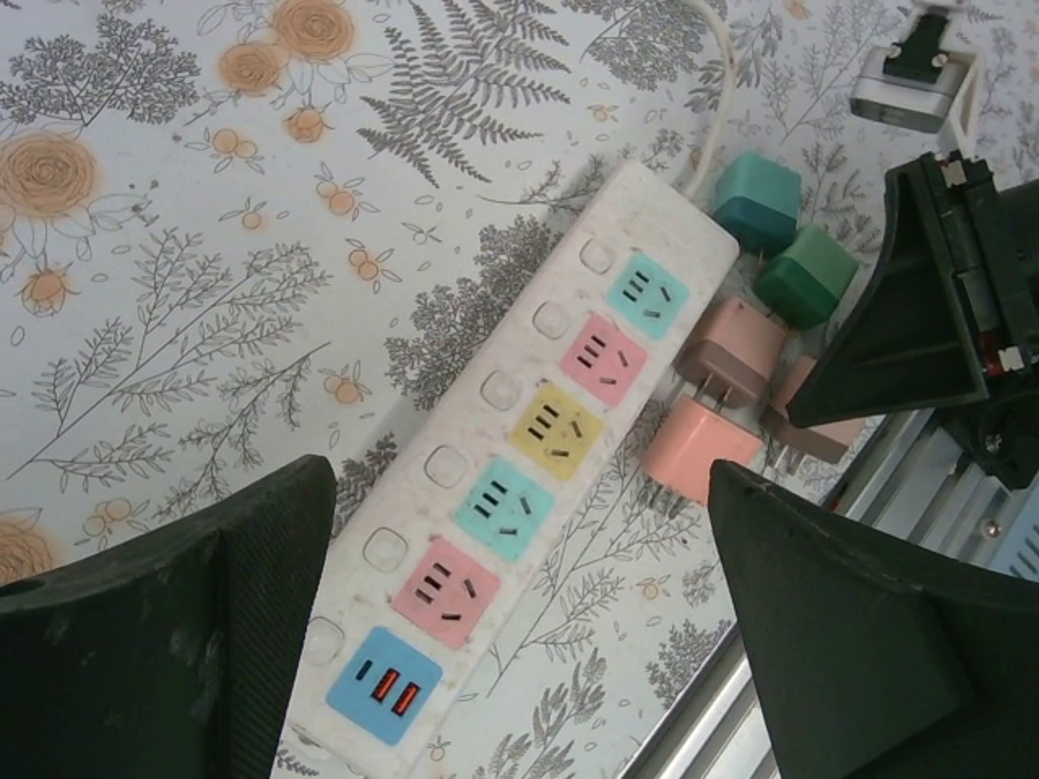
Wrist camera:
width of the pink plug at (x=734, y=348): 4 centimetres
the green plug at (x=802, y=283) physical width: 5 centimetres
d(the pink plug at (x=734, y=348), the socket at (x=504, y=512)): 15 centimetres
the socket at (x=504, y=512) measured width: 3 centimetres
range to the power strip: 26 centimetres
